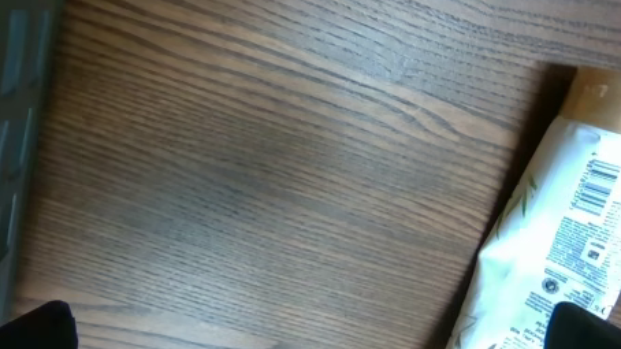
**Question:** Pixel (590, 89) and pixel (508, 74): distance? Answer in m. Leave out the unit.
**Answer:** 0.038

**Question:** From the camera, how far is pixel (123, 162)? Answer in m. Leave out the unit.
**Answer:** 0.226

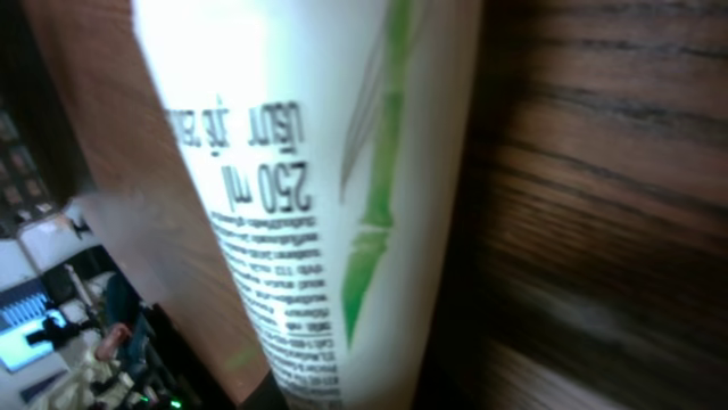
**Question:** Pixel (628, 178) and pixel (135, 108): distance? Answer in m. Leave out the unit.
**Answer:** 0.244

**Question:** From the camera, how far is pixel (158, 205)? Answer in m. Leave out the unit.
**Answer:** 0.263

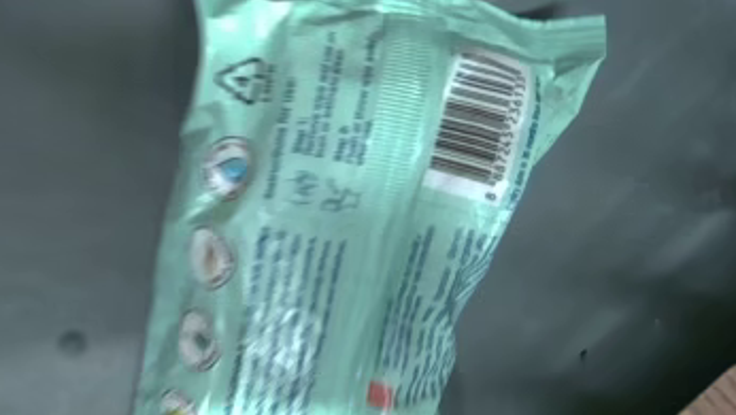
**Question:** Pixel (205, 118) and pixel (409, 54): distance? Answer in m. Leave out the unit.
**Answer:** 0.043

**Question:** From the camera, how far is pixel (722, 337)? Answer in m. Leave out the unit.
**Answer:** 0.185

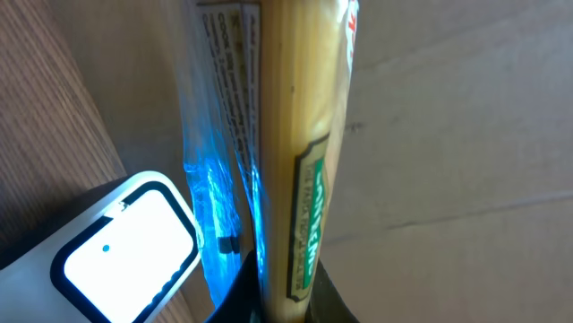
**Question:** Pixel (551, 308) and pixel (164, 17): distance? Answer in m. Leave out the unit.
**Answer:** 0.421

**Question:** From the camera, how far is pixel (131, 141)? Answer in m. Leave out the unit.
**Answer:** 0.294

